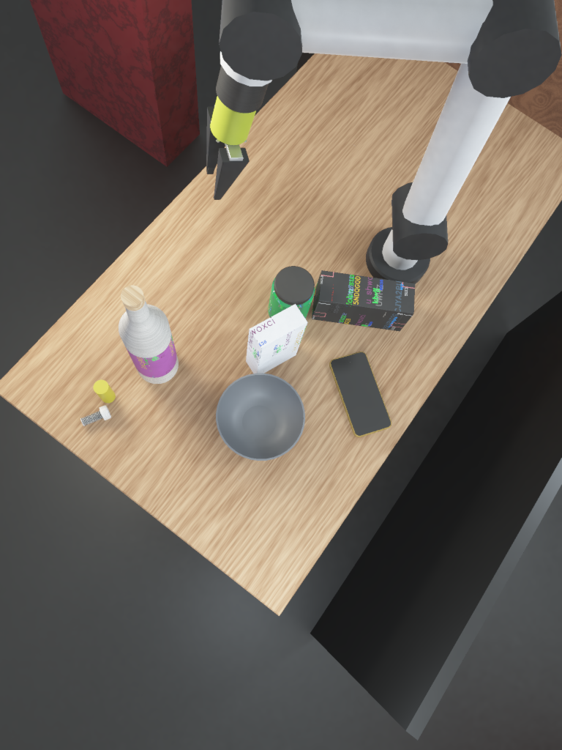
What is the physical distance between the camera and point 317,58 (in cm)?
129.5

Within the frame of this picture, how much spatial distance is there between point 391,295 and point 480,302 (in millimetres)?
229

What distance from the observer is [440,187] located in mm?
868

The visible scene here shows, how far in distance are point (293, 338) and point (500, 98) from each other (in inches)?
17.87

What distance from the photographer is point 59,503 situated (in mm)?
1736

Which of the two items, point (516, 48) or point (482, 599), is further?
point (482, 599)

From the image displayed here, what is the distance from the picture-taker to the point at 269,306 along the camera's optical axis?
106.9cm

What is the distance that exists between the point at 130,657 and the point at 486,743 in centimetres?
104.9

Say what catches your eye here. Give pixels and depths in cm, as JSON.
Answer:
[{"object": "phone", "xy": [360, 394], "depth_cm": 106.9}, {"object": "box", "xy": [275, 340], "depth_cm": 91.6}]

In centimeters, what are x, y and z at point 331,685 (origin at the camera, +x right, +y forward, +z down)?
(14.4, 166.1, 89.3)

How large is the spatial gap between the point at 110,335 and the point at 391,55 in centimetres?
66.8

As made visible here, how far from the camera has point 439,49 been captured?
0.64 m

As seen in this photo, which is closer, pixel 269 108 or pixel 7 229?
pixel 269 108

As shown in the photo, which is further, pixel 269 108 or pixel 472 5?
pixel 269 108

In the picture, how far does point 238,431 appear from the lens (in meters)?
1.03

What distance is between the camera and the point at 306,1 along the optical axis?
62.8cm

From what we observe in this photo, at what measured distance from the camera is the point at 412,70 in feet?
4.30

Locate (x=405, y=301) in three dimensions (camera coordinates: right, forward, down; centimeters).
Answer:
(22.4, 104.2, -13.3)
